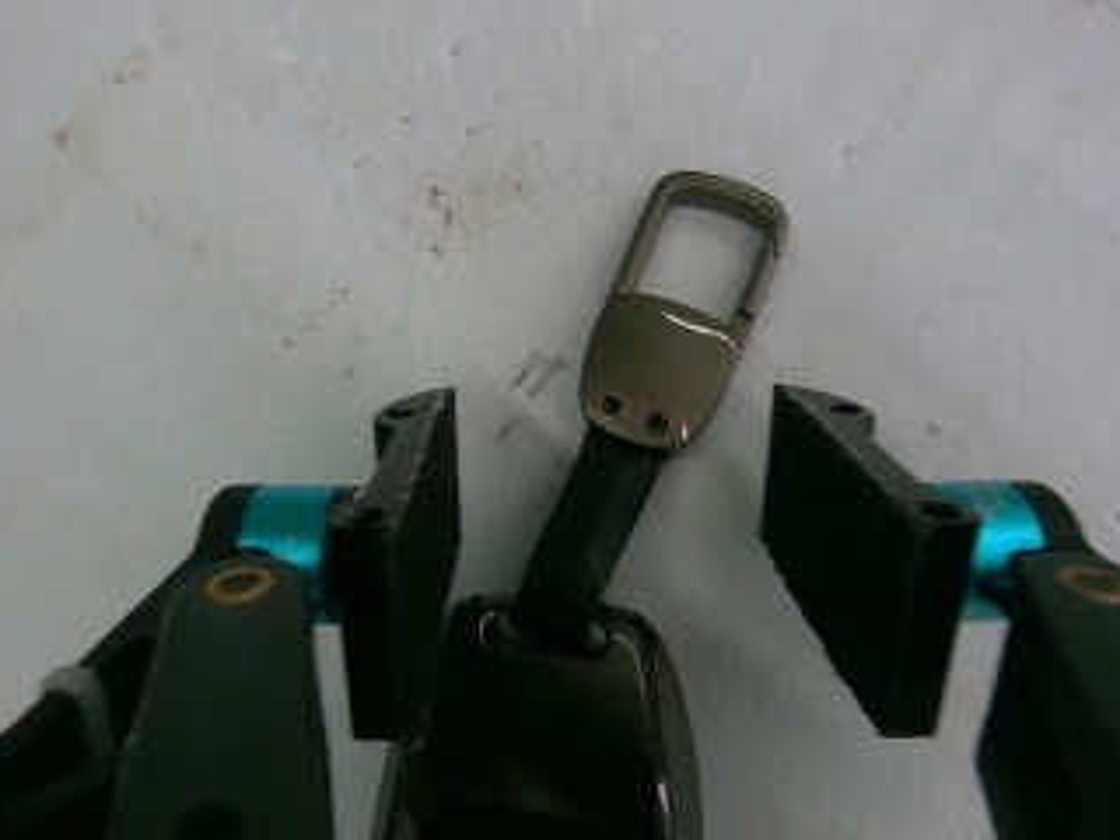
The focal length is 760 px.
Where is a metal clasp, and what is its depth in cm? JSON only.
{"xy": [663, 348], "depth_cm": 10.6}
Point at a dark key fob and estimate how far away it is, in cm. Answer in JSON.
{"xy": [547, 754], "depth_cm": 8.9}
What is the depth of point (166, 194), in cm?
13.1
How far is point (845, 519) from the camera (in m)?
0.075
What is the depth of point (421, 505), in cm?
7.7
